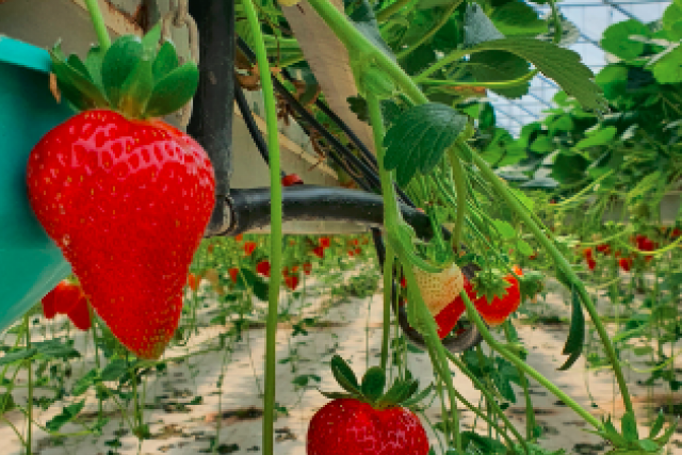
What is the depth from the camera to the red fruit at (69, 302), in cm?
84.4
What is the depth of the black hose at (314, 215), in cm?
31.5
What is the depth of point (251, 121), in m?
0.437
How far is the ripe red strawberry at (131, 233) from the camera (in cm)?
15.6
